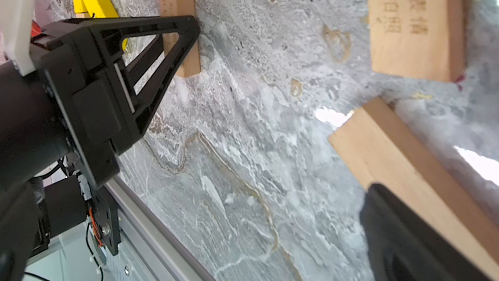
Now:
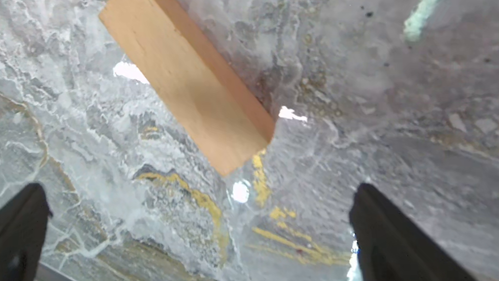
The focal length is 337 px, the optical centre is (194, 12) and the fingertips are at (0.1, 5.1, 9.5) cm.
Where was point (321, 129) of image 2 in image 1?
out of view
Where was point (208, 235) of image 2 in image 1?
out of view
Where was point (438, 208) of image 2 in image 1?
out of view
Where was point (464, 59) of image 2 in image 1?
out of view
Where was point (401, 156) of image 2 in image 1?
out of view
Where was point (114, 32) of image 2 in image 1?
[345, 157]
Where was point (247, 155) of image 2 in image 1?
out of view
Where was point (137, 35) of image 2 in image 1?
[370, 166]
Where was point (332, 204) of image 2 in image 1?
out of view
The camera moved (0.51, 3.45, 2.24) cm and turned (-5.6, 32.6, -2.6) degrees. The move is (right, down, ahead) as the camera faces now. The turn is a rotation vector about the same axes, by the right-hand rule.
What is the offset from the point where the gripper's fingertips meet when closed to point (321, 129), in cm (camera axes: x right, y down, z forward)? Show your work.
Same point in image 1: out of view, so can't triangulate
Depth by eye ≈ 12.2 cm
Right of the camera ≈ 4.6 cm
Down from the camera ≈ 4.0 cm
Offset = (right, down, depth) - fingertips = (4.6, 4.0, 12.2) - (0.1, 5.1, 9.5) = (4.5, -1.1, 2.7) cm
If I closed now, would that point be between the fingertips? no
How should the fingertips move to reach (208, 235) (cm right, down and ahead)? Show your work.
Same point in image 1: out of view, so can't triangulate
Depth by eye ≈ 15.0 cm
Right of the camera ≈ 0.6 cm
Down from the camera ≈ 9.2 cm
Offset = (right, down, depth) - fingertips = (0.6, 9.2, 15.0) - (0.1, 5.1, 9.5) = (0.5, 4.1, 5.5) cm
If I closed now, would that point be between the fingertips? no
